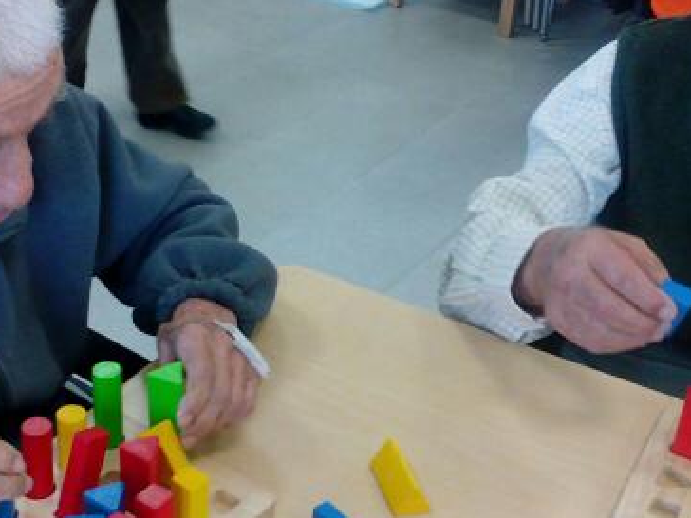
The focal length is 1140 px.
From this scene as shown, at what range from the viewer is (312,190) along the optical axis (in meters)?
3.14

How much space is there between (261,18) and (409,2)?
0.64 meters

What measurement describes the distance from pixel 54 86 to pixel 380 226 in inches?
81.4

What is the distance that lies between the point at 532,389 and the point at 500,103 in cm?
269

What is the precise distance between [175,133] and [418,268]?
100 centimetres

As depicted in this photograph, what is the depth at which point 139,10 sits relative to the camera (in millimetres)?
3308

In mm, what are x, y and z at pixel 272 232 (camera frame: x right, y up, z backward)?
(-188, 67, -2919)

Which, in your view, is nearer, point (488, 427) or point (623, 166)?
point (488, 427)

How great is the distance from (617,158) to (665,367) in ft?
0.90

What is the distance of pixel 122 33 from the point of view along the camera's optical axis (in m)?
3.38

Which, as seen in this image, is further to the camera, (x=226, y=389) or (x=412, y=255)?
(x=412, y=255)

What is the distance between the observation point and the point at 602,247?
116 cm

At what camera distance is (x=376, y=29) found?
14.1 feet

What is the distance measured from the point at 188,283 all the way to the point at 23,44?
0.40 metres

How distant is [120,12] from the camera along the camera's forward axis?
3.34m

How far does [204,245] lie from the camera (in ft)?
4.14

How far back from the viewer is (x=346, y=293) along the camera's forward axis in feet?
4.32

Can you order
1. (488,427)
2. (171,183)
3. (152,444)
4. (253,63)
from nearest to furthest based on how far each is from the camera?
(152,444) → (488,427) → (171,183) → (253,63)

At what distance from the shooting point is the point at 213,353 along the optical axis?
3.63ft

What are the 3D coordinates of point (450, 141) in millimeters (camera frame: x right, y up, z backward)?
(315, 354, -3485)

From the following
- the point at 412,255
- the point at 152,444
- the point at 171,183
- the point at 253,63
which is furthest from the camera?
the point at 253,63

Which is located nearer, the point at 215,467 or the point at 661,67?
the point at 215,467

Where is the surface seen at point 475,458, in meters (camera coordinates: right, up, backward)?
(0.12, -0.19, -1.08)
